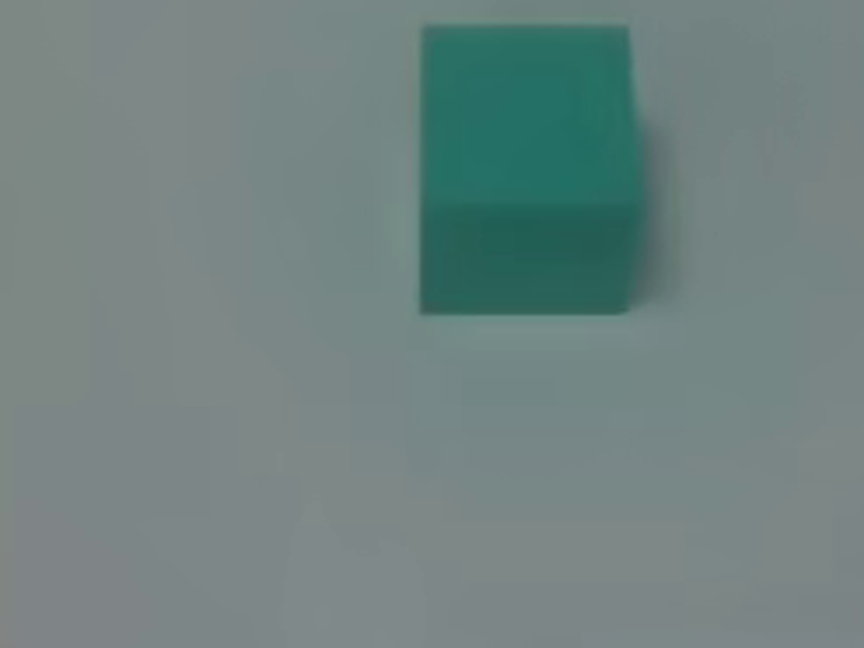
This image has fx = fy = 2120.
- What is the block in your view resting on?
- The block is resting on a plain grey surface.
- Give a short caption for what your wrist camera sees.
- Teal block on a plain grey surface
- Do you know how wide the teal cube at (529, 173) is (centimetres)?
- 4.1 centimeters
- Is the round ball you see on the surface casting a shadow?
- The object is not a round ball but a block with flat faces, and it casts a faint shadow on its right side.
